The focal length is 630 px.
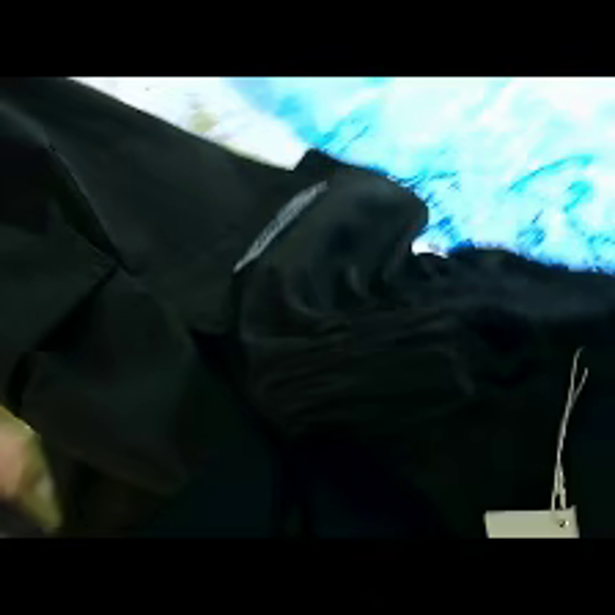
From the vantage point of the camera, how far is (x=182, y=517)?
110 mm
